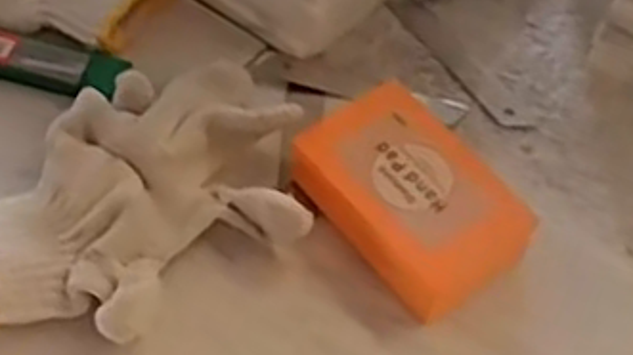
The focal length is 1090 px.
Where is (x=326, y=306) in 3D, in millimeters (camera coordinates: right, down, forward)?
(4, 54, 453)

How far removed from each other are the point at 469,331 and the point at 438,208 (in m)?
0.052

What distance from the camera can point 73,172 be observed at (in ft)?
1.542

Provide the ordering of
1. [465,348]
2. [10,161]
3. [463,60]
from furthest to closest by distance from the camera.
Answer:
[463,60] → [10,161] → [465,348]

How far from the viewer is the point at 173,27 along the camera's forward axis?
54.5cm

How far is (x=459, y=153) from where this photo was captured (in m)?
0.469

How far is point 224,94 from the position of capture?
1.638 feet

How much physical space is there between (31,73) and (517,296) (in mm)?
245

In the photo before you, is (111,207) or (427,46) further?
(427,46)

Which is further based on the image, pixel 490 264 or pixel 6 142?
pixel 6 142

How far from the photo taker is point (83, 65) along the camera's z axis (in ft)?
1.704

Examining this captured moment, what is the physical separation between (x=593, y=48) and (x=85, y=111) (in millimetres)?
249

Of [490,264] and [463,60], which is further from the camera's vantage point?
[463,60]

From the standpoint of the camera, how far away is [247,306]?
0.449 meters

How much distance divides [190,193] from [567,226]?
6.64 inches

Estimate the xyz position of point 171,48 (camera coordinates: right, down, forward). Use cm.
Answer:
(-7.3, -6.4, 54.2)

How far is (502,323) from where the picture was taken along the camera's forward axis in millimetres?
453

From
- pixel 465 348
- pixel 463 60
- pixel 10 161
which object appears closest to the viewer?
pixel 465 348

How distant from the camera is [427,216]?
17.68 inches

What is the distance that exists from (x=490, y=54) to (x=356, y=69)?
71mm

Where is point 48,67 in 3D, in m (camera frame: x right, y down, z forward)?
(-0.127, -0.052, 0.512)

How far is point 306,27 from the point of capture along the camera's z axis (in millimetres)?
526
